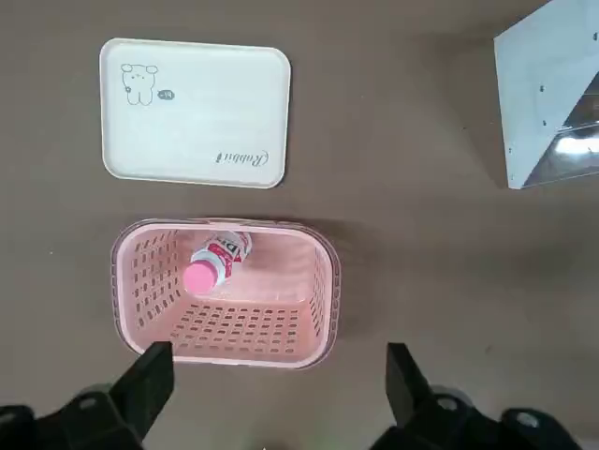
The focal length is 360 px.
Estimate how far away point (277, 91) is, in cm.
58.4
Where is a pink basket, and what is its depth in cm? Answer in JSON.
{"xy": [271, 316], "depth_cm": 62.6}
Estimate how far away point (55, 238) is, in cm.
64.7
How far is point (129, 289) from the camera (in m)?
0.49
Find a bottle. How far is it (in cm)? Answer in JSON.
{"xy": [227, 248], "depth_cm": 50.6}
